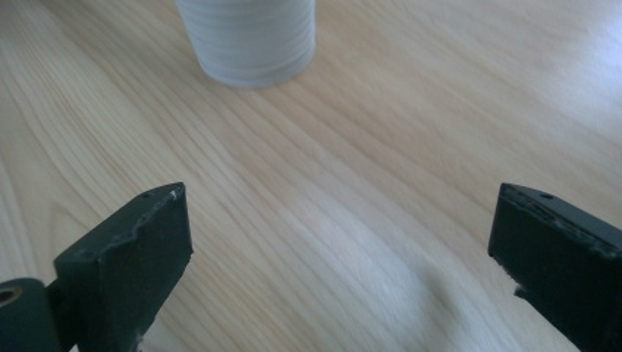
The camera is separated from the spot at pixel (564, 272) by 66 millimeters.
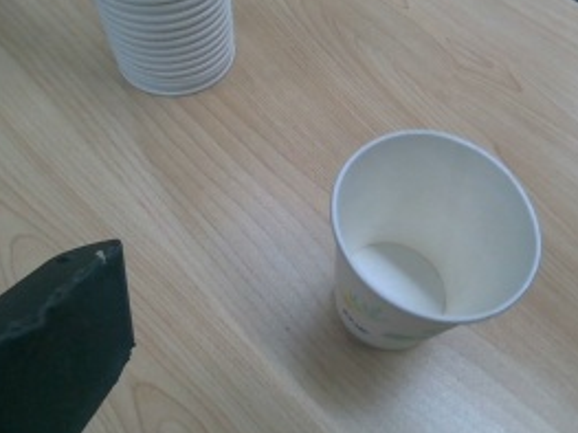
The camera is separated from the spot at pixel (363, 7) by 332 millimeters.
